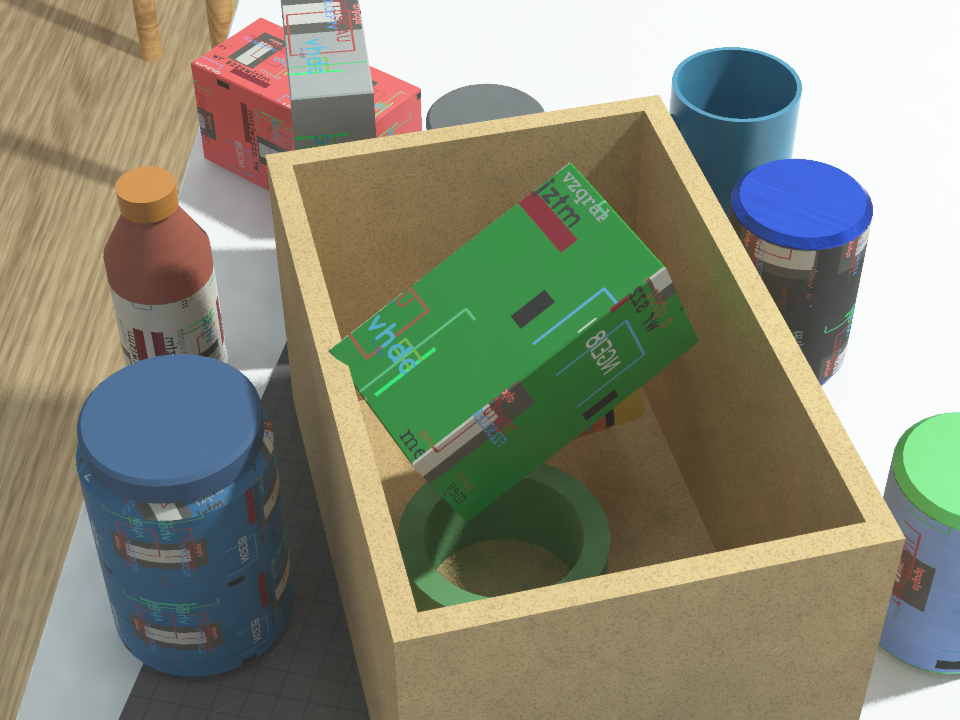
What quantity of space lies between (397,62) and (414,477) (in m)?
0.391

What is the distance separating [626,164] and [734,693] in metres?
0.296

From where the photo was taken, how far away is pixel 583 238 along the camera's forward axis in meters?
0.724

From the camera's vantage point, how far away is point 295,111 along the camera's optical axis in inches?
33.78

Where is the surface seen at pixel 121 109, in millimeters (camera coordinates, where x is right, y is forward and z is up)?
(-453, 2189, 317)

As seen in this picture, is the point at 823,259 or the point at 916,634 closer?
the point at 916,634

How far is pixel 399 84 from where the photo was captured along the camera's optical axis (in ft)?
3.427

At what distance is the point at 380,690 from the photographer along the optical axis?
28.45 inches

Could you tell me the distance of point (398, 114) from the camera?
103.5cm

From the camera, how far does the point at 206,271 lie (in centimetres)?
90.1

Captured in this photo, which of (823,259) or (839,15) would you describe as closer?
(823,259)

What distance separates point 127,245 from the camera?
880mm

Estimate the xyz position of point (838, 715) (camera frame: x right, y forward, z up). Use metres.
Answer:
(0.153, 0.740, -0.152)

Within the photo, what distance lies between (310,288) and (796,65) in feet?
1.777

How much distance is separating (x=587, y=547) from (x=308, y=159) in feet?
0.751

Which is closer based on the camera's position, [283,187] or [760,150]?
[283,187]

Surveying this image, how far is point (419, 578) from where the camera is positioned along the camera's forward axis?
802 millimetres

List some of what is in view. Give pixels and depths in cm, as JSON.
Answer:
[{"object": "bottle", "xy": [161, 273], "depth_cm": 88.2}, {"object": "jar", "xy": [186, 513], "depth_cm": 74.0}]
